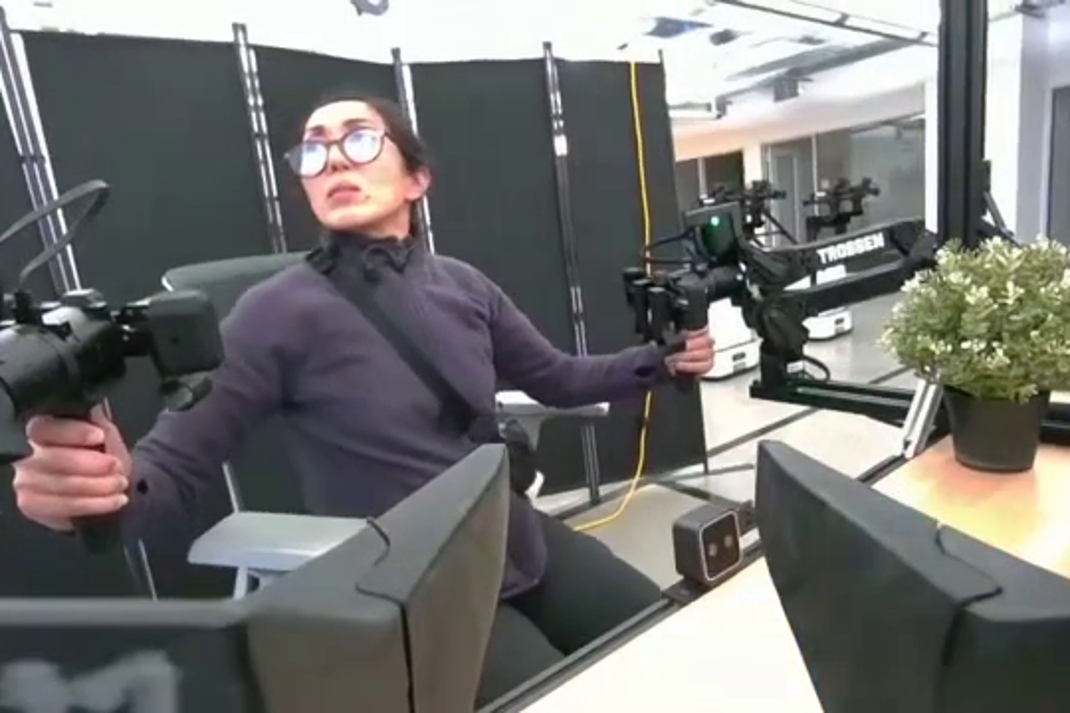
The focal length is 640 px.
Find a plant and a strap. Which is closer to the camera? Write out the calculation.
Plant: at (1007, 329), depth ~ 52.7 cm
Strap: at (351, 284), depth ~ 74.3 cm
Comparison: 52.7 < 74.3
Closer: plant
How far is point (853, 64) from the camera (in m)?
4.347
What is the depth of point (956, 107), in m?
0.628
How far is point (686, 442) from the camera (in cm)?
290.6
